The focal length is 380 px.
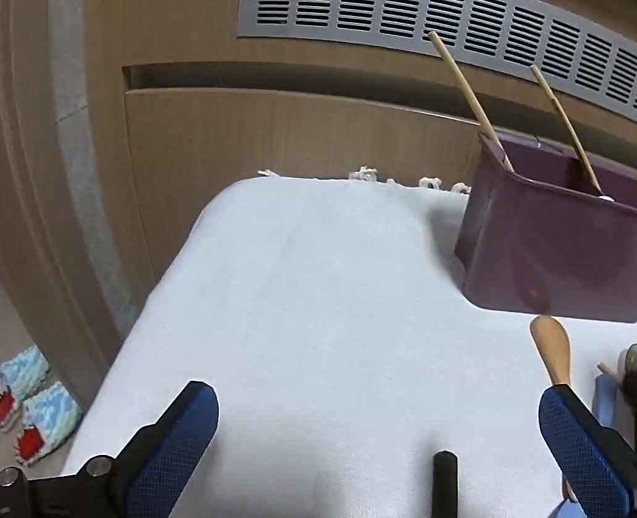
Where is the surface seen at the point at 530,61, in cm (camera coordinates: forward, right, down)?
(26.9, 18.2, -18.2)

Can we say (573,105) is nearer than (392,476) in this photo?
No

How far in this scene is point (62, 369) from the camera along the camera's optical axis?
1.664ft

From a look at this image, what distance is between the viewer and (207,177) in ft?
1.331

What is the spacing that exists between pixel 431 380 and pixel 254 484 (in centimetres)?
11.3

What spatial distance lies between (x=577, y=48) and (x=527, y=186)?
0.197 metres

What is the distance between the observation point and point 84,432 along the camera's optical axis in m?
0.161

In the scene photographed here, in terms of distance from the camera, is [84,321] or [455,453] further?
[84,321]

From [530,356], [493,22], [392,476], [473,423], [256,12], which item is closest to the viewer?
[392,476]

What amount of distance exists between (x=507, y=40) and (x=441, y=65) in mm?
66

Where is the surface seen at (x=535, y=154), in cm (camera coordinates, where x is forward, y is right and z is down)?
(24.7, 16.2, -8.2)

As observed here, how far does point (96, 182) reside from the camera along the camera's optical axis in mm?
425

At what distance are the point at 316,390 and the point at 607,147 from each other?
370 millimetres

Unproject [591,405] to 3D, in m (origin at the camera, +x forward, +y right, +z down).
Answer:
(0.181, 0.169, 0.094)

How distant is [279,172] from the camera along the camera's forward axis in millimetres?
388

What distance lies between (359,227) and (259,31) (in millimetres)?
206

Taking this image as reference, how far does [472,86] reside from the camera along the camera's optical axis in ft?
0.977

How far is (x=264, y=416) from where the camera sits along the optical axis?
0.180 m

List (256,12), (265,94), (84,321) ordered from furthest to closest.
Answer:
(84,321)
(265,94)
(256,12)

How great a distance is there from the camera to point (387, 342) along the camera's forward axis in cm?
22.4

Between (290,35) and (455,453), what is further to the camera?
(290,35)

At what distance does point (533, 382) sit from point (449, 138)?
9.37 inches

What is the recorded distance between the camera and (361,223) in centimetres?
32.4
